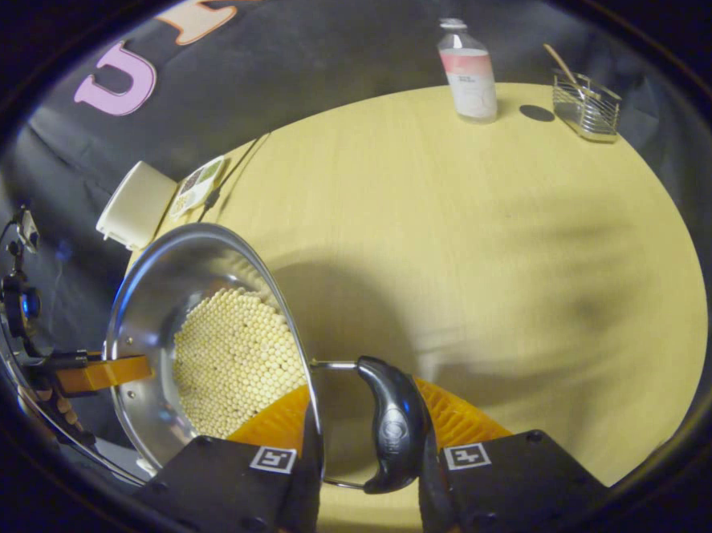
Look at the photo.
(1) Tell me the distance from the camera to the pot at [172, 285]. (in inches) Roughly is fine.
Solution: Approximately 8 inches
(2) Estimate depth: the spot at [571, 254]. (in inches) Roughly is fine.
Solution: Approximately 5 inches
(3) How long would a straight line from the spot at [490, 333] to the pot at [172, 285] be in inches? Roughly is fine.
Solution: Approximately 11 inches
